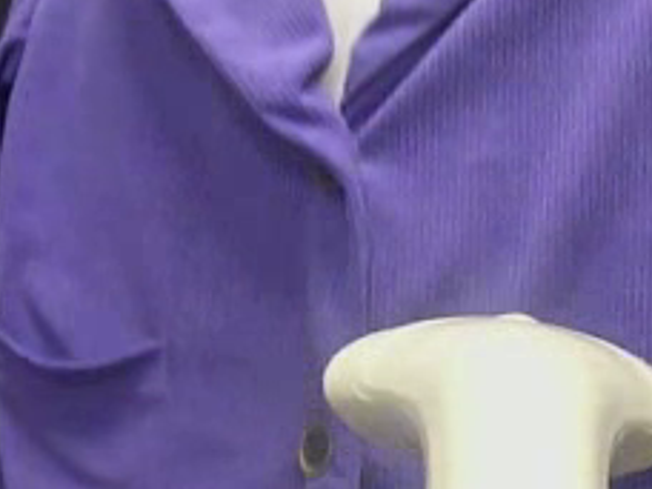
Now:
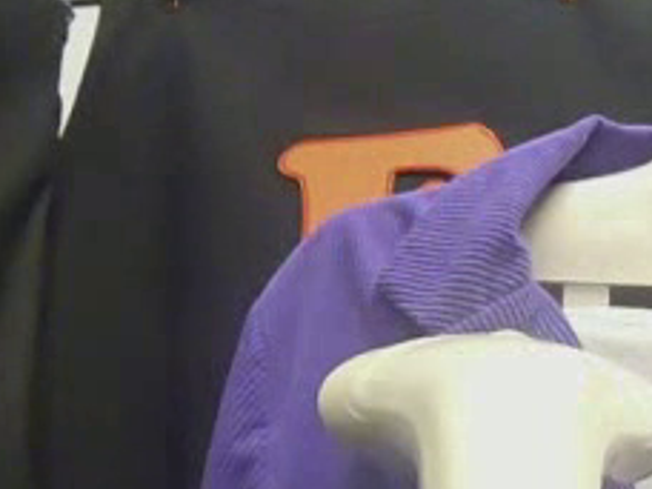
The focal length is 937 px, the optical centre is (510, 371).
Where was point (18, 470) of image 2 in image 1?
hidden
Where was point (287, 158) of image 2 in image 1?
out of view
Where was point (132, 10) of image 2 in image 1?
out of view
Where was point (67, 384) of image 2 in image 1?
hidden
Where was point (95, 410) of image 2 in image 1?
hidden
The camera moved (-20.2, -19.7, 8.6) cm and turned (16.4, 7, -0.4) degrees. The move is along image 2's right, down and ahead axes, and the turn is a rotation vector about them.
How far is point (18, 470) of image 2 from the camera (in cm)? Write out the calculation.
Same point in image 1: hidden, so can't triangulate
Depth ≈ 103.7 cm
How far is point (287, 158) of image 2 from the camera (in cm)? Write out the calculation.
Same point in image 1: out of view, so can't triangulate
Depth ≈ 117.3 cm
